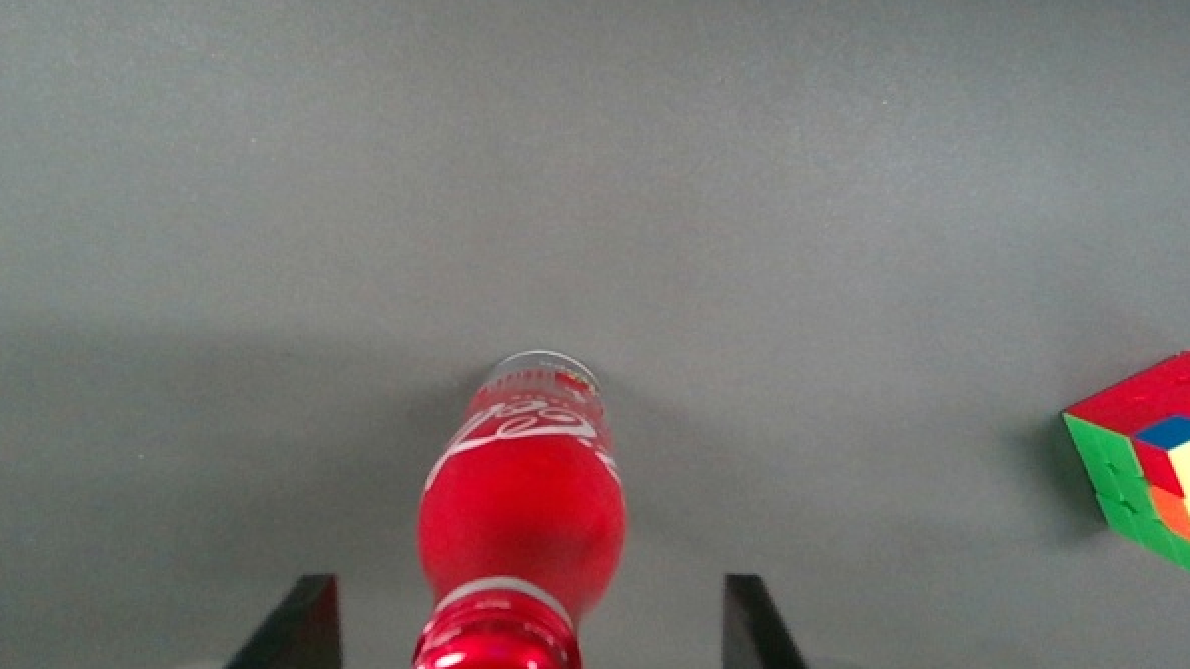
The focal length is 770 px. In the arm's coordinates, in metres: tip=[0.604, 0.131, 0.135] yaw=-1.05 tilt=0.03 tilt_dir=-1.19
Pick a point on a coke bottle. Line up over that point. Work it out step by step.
Coke bottle: pixel (518, 524)
Spot straight below the gripper: (521, 598)
Error right in the picture ≈ -0.001 m
Error up in the picture ≈ 0.014 m
Picture right, in the arm's axes = (cos(yaw), sin(yaw)) = (cos(-1.05), sin(-1.05)) = (0.498, -0.867)
Picture up, in the arm's axes = (-sin(yaw), cos(yaw)) = (0.867, 0.498)
Move = error right × picture right + error up × picture up = -0.001 × (0.498, -0.867) + 0.014 × (0.867, 0.498) = (0.012, 0.008) m
New position = tip + move = (0.604, 0.131) + (0.012, 0.008) = (0.616, 0.139) m
Length of the move = √(0.012² + 0.008²) = 0.014 m
Lined up before the move (within 0.02 m)? 0.014 < 0.02, so yes
